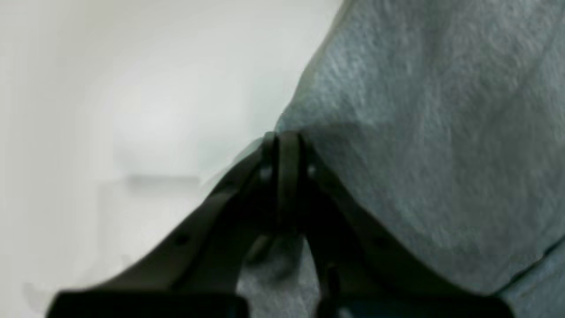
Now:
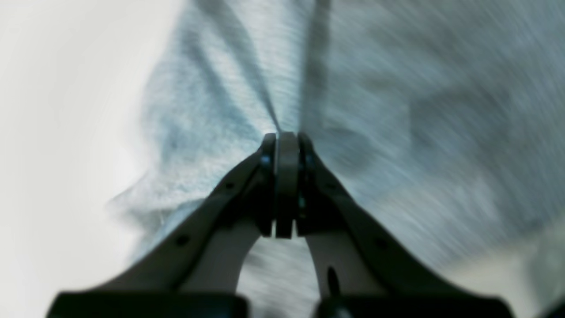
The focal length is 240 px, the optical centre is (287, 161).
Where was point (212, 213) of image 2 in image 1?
on the gripper
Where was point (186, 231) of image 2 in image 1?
on the gripper
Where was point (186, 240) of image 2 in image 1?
on the gripper
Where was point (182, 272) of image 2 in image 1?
on the gripper
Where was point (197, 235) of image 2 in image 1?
on the gripper
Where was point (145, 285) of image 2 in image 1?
on the gripper
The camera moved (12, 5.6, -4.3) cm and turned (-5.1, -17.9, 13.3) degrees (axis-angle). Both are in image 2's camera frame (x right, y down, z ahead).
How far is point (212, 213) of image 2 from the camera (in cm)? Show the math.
In image 1: it moves with the camera, so can't triangulate
Estimated depth ~ 7.2 cm
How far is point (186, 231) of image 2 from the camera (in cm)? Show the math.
In image 1: it moves with the camera, so can't triangulate
Estimated depth ~ 6.6 cm
